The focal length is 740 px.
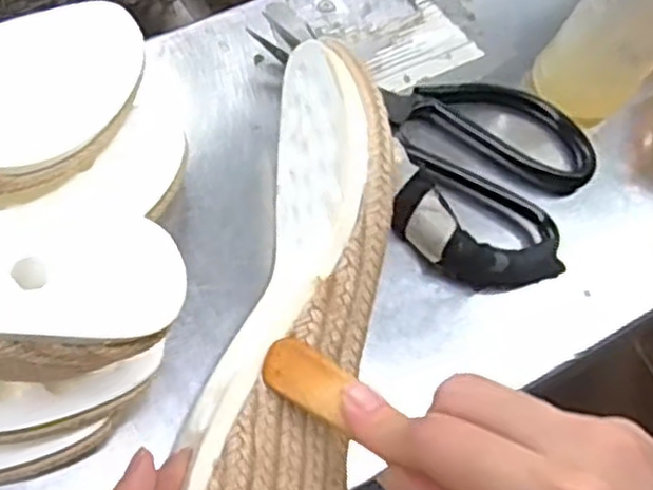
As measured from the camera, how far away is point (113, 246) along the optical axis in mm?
238

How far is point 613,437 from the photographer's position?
223 mm

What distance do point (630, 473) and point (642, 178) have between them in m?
0.271

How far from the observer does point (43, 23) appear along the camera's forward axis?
0.336 meters

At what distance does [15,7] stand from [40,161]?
180mm

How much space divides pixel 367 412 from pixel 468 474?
1.70 inches

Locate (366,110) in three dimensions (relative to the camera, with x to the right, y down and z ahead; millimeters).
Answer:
(12, -54, 310)

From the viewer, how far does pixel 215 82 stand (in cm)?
40.9

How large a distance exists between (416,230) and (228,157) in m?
0.100

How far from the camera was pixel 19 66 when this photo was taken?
320mm

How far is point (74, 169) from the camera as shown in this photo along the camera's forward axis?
327 mm

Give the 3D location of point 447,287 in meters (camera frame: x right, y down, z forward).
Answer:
(0.053, 0.021, 0.383)

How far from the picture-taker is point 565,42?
0.424 m

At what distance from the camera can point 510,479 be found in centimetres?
21.5

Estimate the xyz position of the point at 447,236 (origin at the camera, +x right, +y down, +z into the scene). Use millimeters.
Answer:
(52, -4, 376)

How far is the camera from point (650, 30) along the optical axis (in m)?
0.396

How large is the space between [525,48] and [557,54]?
0.156 feet
